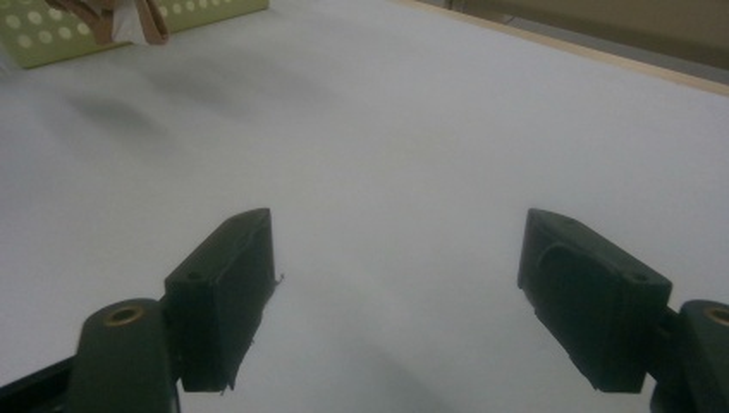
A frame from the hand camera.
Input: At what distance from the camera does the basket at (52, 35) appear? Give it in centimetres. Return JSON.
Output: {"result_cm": 32.4}
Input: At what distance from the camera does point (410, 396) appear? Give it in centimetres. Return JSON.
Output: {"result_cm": 13.7}
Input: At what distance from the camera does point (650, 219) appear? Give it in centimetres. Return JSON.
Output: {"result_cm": 21.0}
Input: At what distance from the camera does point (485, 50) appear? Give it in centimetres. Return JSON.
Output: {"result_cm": 38.3}
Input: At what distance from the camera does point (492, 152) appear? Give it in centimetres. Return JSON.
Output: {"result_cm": 25.2}
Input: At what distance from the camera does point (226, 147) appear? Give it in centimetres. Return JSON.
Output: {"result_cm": 24.8}
